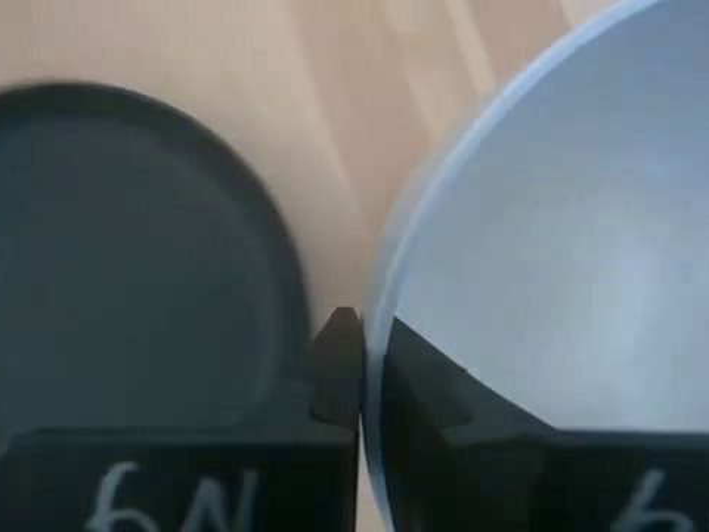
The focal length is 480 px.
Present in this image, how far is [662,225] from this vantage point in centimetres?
13.5

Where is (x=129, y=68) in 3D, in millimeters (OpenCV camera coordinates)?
(-127, -111, 259)

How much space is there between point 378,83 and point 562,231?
172mm

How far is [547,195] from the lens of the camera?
0.126m

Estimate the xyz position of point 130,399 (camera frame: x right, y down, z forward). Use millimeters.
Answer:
(-124, 74, 255)

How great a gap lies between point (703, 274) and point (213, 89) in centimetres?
23.7

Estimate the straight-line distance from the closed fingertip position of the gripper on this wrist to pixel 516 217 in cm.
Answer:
5.3

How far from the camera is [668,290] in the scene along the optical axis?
139mm

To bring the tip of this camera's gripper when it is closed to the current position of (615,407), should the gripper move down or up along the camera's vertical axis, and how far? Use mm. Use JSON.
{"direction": "down", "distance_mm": 22}

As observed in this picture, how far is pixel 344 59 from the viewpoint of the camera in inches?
10.56

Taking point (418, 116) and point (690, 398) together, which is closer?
point (690, 398)

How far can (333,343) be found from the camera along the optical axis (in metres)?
0.089

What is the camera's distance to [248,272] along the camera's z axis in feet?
0.848

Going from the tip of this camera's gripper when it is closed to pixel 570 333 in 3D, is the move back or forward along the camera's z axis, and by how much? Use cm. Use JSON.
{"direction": "forward", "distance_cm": 2.8}

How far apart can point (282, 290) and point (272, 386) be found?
53 millimetres

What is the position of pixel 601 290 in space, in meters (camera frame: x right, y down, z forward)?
(0.067, 0.007, 0.137)

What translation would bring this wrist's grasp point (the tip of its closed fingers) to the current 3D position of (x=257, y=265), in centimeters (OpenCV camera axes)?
(-5.4, -1.9, 14.8)

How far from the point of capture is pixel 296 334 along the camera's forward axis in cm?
26.0

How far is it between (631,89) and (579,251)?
4.1 centimetres

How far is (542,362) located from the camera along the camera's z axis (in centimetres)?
13.7

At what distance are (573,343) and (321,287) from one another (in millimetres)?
151

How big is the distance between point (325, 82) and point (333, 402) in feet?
0.770

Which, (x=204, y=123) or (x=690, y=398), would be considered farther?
(x=204, y=123)

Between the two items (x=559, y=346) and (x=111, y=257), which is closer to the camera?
(x=559, y=346)

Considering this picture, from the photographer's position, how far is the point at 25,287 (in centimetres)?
25.1
